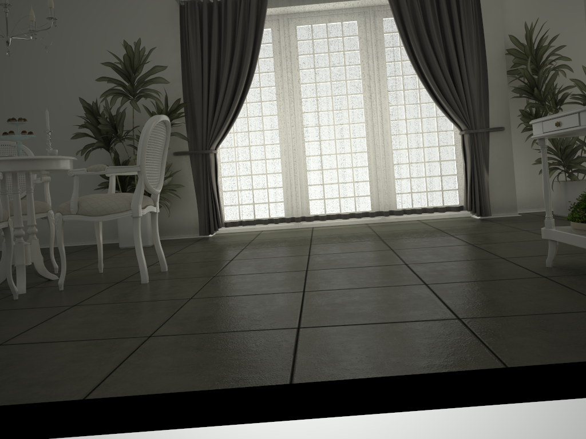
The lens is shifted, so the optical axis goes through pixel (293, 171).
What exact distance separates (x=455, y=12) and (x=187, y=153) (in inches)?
126

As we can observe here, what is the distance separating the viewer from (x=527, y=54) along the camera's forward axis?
5.35 metres

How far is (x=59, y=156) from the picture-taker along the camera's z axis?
3.19 meters

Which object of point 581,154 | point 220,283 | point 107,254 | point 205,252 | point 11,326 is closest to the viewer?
point 11,326

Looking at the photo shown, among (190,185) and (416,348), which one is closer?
(416,348)

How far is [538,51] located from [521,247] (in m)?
2.73

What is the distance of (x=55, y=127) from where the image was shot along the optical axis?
5770 mm

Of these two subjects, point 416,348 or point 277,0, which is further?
point 277,0

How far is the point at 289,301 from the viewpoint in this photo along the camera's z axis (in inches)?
94.1

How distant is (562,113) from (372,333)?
1.44 m

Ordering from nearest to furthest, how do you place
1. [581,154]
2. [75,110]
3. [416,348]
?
[416,348] < [581,154] < [75,110]

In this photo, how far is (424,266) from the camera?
300 centimetres

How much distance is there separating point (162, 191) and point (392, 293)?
11.7 ft

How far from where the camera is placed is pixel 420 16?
531cm

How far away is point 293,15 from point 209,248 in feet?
9.01

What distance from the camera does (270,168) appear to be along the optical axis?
220 inches

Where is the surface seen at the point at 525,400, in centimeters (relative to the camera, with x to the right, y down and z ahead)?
(66, 65, 144)

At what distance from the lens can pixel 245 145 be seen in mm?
5601

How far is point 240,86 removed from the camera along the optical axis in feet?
17.6

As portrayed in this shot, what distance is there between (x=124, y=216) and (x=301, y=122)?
110 inches

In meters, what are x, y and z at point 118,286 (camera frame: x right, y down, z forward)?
(-1.07, 0.70, 3.09)

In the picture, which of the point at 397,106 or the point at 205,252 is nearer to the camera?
the point at 205,252

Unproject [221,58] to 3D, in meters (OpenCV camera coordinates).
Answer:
(-0.77, -1.23, 5.46)
